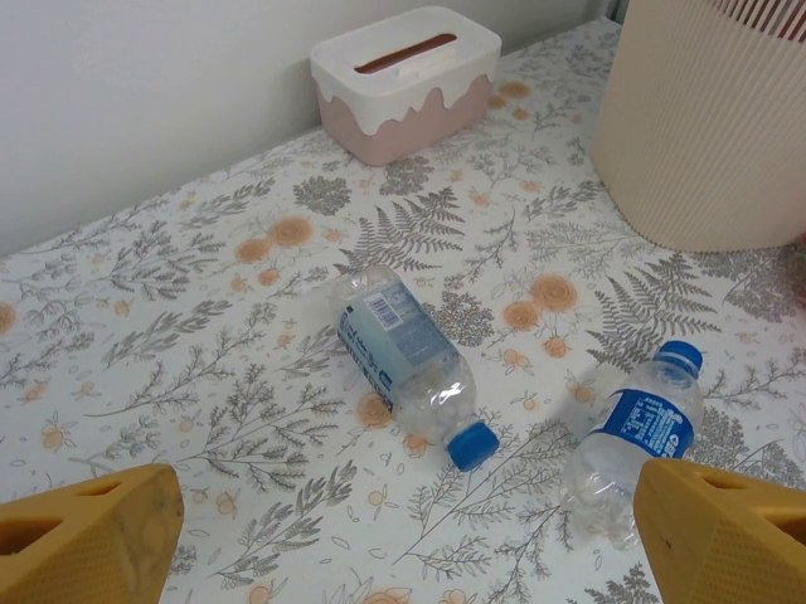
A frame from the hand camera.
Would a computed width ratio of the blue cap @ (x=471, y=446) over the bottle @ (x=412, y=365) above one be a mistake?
yes
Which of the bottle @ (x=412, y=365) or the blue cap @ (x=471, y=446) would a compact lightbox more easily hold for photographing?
the blue cap
